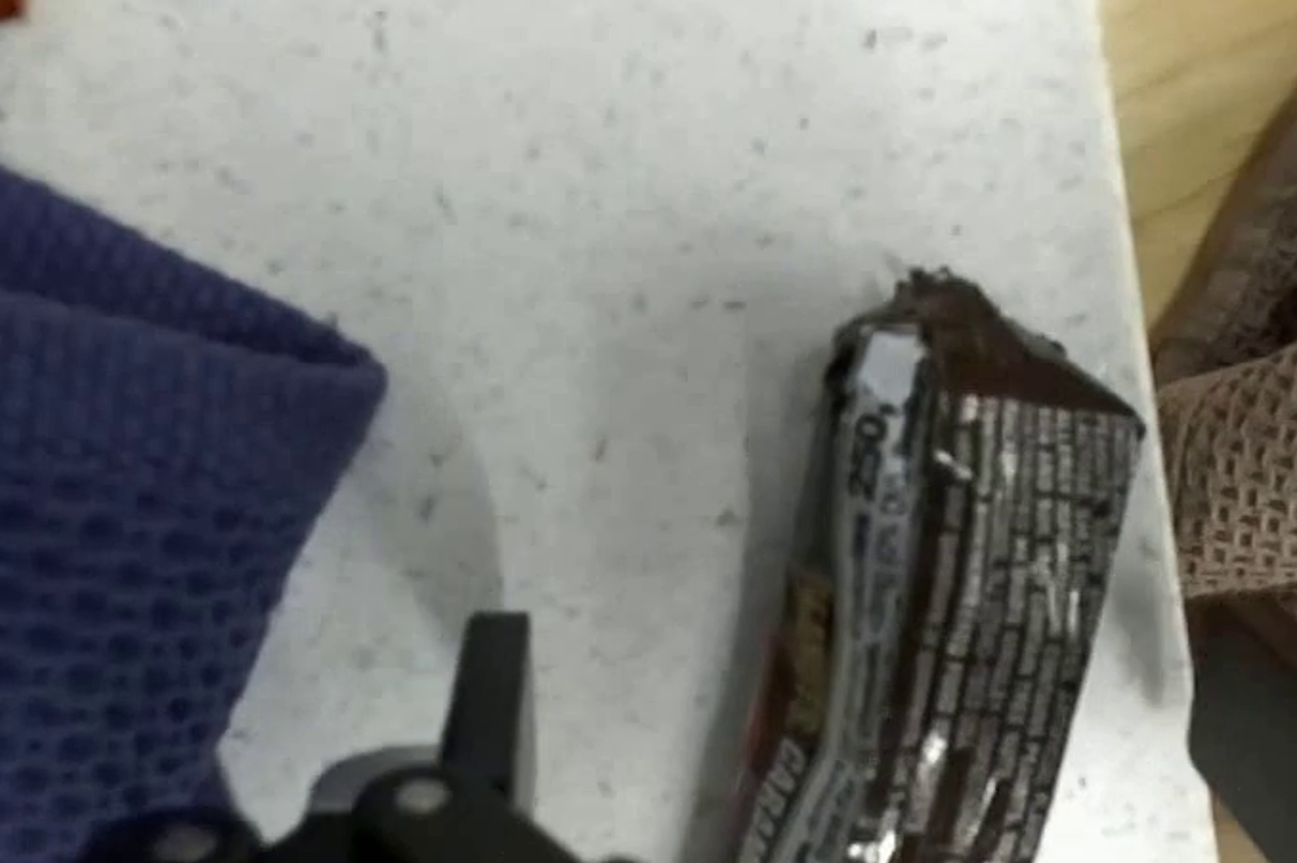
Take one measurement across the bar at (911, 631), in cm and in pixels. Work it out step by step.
True span ≈ 3.2 cm
Edges: (790, 607), (1088, 667)
Apparent span = √((1088 - 790)² + (667 - 607)²) = 304 px
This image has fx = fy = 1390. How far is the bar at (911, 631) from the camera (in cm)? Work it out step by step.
Depth = focal length × true span / apparent span = 1390 × 3.2 / 304 = 14.6 cm
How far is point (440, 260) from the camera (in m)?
0.16
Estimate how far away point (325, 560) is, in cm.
17.4
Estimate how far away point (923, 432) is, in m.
0.14
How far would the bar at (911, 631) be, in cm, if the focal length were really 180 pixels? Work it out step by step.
Depth = focal length × true span / apparent span = 180 × 3.2 / 304 = 1.9 cm
